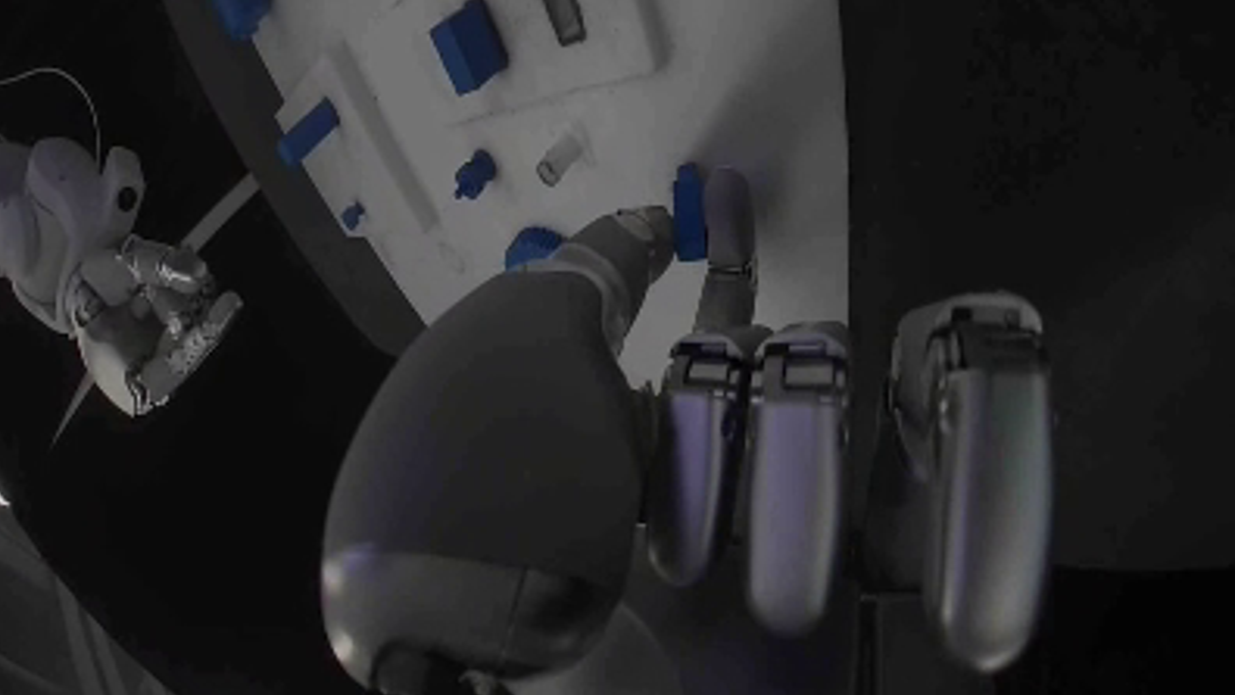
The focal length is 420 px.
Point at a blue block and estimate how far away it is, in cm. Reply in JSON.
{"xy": [466, 42], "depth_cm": 12.5}
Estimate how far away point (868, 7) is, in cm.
9.0
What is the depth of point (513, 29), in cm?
13.1
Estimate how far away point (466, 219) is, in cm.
24.5
